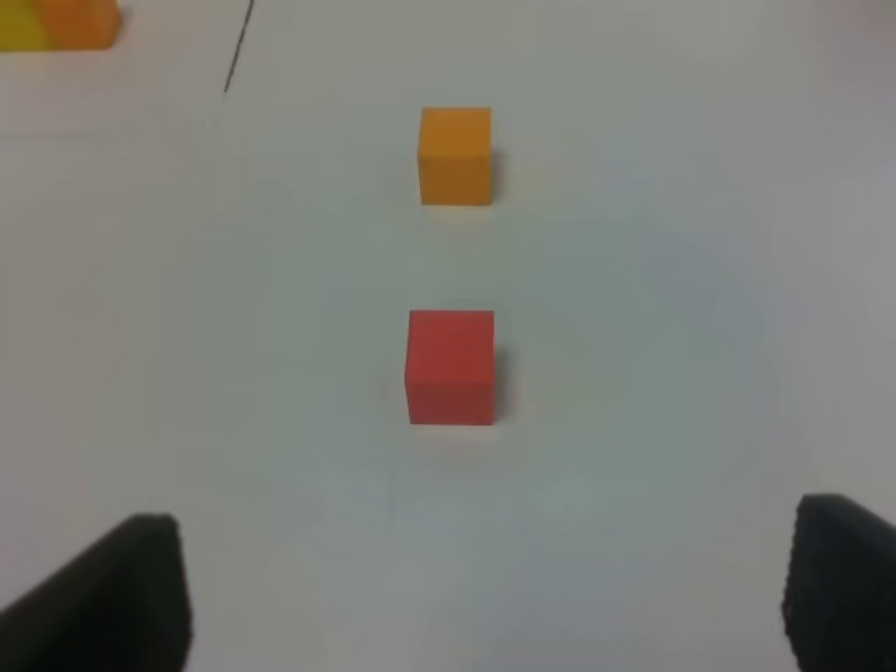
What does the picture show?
A red block and an orange block sit on a plain pale gray surface between dark gripper fingers, with more yellow and orange at the top left corner.
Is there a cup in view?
No, there is no cup in view.
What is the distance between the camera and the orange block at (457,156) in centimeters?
Approximately 47.5 cm.
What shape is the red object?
The red object is shaped like a cube.
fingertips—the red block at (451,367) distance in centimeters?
Approximately 26.9 cm.
